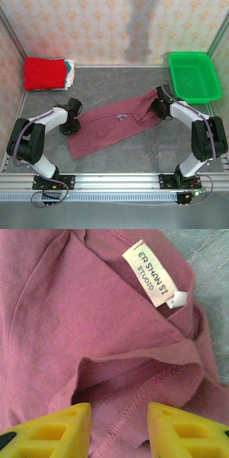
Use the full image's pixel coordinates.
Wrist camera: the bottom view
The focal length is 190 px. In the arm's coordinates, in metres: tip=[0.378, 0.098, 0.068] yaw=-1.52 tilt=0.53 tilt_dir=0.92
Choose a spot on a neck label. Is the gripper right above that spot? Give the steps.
Neck label: at (151, 273)
Spot straight below the gripper: (129, 399)
Error right in the image ≈ 0.005 m
Error up in the image ≈ 0.073 m
Image right, in the arm's axes = (cos(yaw), sin(yaw)) = (cos(-1.52), sin(-1.52)) = (0.051, -0.999)
Image up, in the arm's axes = (-sin(yaw), cos(yaw)) = (0.999, 0.051)
Move = error right × image right + error up × image up = 0.005 × (0.051, -0.999) + 0.073 × (0.999, 0.051) = (0.073, -0.001) m
Target = tip + move = (0.378, 0.098) + (0.073, -0.001) = (0.451, 0.097) m
Length of the move = √(0.073² + (-0.001)²) = 0.073 m
Lined up (within 0.02 m)? 0.073 ≥ 0.02, so no
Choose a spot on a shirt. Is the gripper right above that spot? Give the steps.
Shirt: at (58, 322)
Spot straight below the gripper: (129, 399)
Error right in the image ≈ -0.068 m
Error up in the image ≈ 0.042 m
Image right, in the arm's axes = (cos(yaw), sin(yaw)) = (cos(-1.52), sin(-1.52)) = (0.051, -0.999)
Image up, in the arm's axes = (-sin(yaw), cos(yaw)) = (0.999, 0.051)
Move = error right × image right + error up × image up = -0.068 × (0.051, -0.999) + 0.042 × (0.999, 0.051) = (0.038, 0.070) m
Target = tip + move = (0.378, 0.098) + (0.038, 0.070) = (0.416, 0.168) m
Length of the move = √(0.038² + 0.070²) = 0.080 m
Lined up (within 0.02 m)? 0.080 ≥ 0.02, so no
